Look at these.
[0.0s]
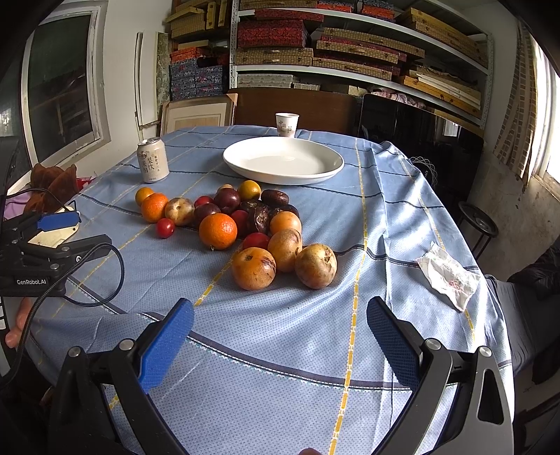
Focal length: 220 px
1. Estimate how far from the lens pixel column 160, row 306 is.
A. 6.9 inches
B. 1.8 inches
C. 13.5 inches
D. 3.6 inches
A
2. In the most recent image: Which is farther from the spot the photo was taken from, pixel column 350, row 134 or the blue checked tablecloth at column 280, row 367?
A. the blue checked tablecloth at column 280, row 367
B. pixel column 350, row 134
B
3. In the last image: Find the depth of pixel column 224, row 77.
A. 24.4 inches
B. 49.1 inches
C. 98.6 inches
B
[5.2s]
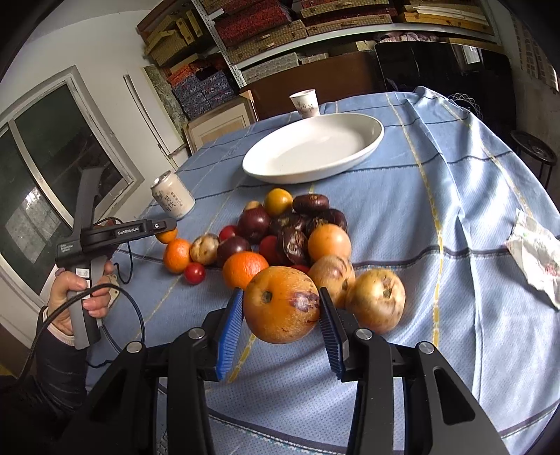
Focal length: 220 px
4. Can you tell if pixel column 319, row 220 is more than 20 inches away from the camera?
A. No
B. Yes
A
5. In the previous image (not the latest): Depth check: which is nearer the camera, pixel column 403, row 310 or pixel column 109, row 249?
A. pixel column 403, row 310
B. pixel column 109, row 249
B
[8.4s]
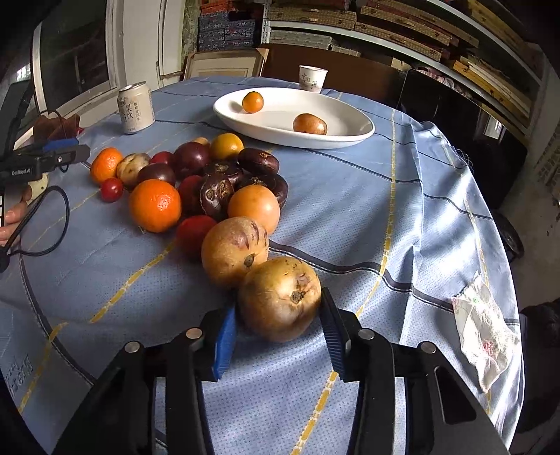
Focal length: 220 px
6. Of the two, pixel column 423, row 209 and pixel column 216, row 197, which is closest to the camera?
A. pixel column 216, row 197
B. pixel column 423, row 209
A
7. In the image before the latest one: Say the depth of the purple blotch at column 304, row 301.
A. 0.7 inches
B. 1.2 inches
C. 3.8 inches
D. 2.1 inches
C
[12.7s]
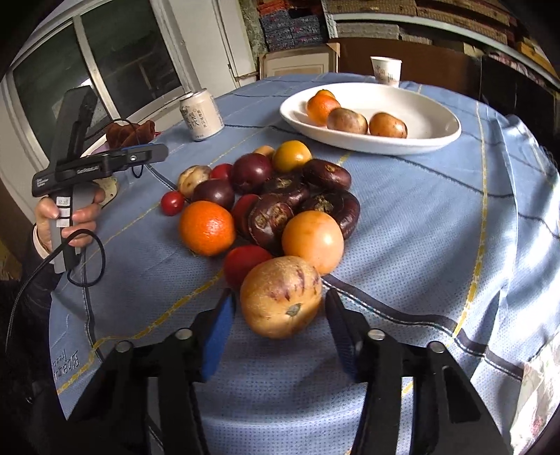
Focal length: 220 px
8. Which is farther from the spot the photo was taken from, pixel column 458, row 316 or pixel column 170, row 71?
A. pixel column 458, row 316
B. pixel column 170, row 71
B
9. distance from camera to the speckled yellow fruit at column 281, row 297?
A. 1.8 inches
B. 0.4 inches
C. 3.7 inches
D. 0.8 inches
C
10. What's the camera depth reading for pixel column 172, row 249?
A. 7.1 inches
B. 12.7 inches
A
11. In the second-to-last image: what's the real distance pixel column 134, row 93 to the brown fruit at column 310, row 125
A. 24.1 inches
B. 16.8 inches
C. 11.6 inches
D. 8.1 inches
C
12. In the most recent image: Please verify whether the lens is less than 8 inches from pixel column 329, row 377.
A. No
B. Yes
B
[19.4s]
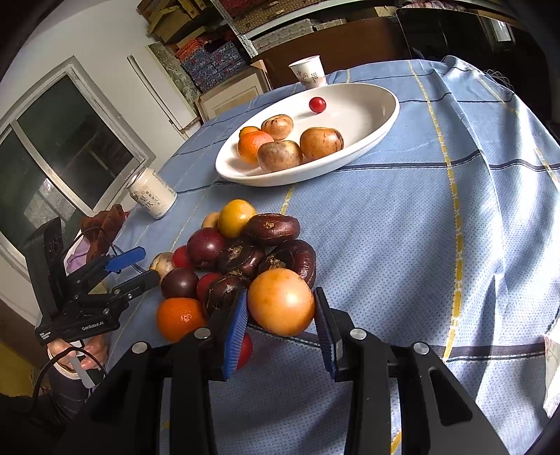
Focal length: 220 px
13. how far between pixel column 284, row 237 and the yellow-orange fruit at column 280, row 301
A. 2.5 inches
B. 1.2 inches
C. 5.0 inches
A
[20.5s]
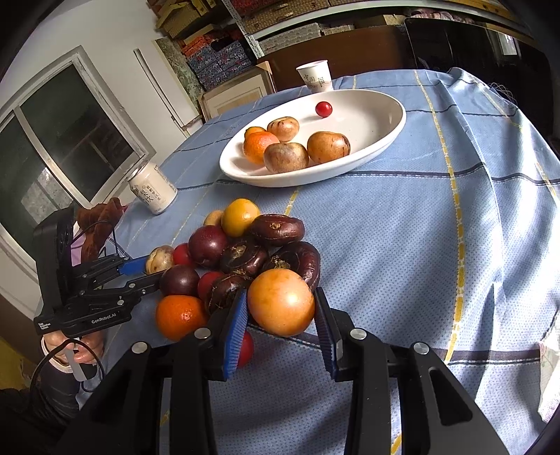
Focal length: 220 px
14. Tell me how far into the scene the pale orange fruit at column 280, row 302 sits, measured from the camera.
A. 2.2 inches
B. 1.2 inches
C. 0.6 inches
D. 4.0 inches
D
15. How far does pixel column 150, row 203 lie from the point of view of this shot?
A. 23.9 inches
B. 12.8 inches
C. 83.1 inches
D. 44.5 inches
B
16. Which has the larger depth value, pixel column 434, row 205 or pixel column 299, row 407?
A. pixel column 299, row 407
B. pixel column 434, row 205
B
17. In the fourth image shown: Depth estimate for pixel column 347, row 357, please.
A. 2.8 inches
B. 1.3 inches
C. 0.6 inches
A
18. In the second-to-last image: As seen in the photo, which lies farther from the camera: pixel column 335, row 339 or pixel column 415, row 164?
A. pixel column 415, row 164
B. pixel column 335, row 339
A
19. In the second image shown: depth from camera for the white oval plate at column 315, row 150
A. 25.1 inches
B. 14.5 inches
B
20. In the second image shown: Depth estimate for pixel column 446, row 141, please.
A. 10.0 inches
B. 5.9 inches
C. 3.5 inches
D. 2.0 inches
A
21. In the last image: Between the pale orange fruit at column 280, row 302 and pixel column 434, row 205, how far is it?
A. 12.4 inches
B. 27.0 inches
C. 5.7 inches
C
